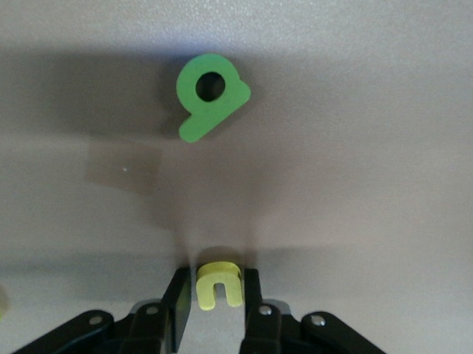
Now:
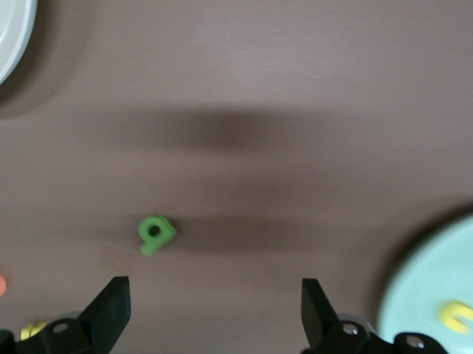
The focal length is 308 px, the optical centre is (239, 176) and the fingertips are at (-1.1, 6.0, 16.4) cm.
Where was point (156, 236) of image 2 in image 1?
[212, 98]
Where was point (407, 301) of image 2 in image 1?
out of view
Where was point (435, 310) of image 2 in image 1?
out of view
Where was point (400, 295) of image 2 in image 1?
out of view
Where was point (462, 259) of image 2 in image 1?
out of view
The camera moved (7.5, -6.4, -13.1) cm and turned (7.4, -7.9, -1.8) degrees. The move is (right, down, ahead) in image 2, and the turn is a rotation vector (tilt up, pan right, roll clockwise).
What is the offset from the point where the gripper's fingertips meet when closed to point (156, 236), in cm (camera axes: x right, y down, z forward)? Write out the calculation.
Same point in image 1: (212, 98)
Lens distortion: small
Corrected for the turn = (212, 98) rotated by (-7.4, 7.9, 1.8) degrees = (257, 139)
Disparity in x = 257 - 156 = 101 px
Pixels from centre = 257 - 239 = 18 px
Depth = (focal length · move right - pixels from centre · move ahead) / disparity = (308 · 7.5 - 18 · (-13.1)) / 101 = (2310 - (-235.8)) / 101 = 2545.8 / 101 = 25.2 cm
Right of the camera = (x - centre x) · depth / focal length = (156 - 239) · 25.2 / 308 = -6.8 cm
Down from the camera = (y - centre y) · depth / focal length = (236 - 176) · 25.2 / 308 = 4.9 cm
From the fingertips = (right, down, depth) - fingertips = (-6.8, 4.9, 25.2) - (-1.1, 6.0, 16.4) = (-5.7, -1.1, 8.8) cm
Between the fingers? no
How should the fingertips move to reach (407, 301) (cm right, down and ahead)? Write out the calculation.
Same point in image 1: out of view, so can't triangulate
Depth ≈ 25.1 cm
Right of the camera ≈ 13.9 cm
Down from the camera ≈ 10.3 cm
From the fingertips = (right, down, depth) - fingertips = (13.9, 10.3, 25.1) - (-1.1, 6.0, 16.4) = (15.0, 4.3, 8.7) cm
Between the fingers? no
